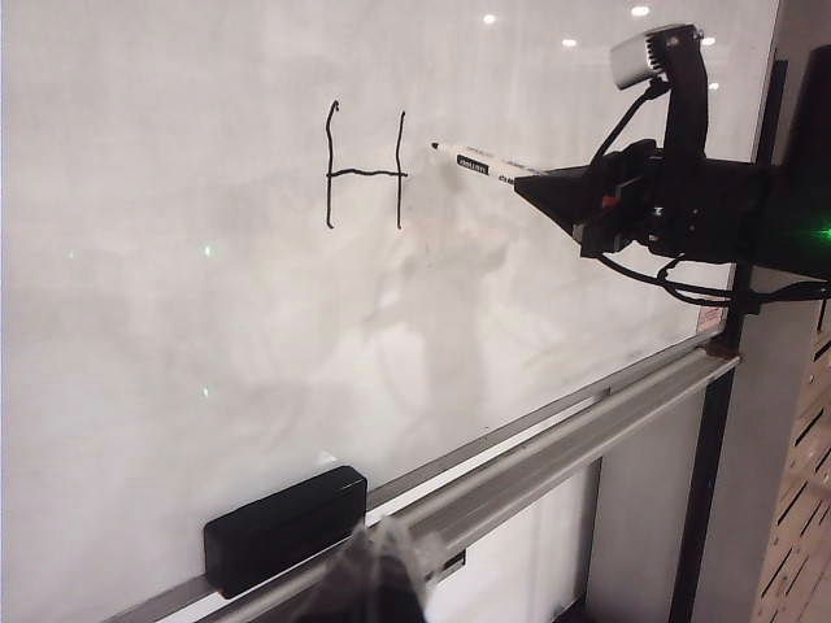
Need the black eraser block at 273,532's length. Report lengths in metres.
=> 0.129 m.
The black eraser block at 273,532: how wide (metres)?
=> 0.054 m.
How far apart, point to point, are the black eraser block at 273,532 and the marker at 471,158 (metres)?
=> 0.309 m.
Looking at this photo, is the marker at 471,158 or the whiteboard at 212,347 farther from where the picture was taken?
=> The marker.
